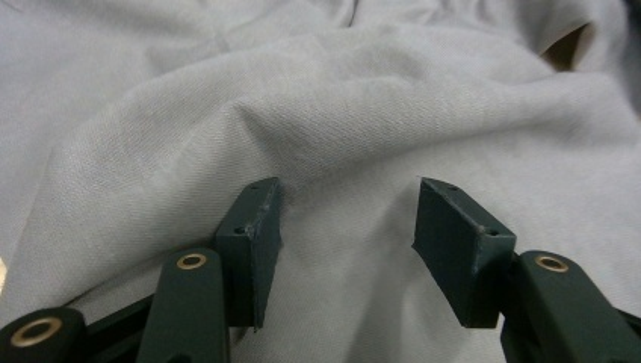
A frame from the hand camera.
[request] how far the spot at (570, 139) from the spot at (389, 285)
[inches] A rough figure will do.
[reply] My estimate is 4 in.
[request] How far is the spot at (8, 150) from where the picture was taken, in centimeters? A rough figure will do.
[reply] I'd estimate 13 cm.
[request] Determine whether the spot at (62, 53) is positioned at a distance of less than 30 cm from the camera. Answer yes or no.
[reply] yes
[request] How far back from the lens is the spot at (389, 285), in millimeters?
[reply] I'd estimate 115 mm.
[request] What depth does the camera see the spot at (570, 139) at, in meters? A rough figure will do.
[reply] Depth: 0.13 m.
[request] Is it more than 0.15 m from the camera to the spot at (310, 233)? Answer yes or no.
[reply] no
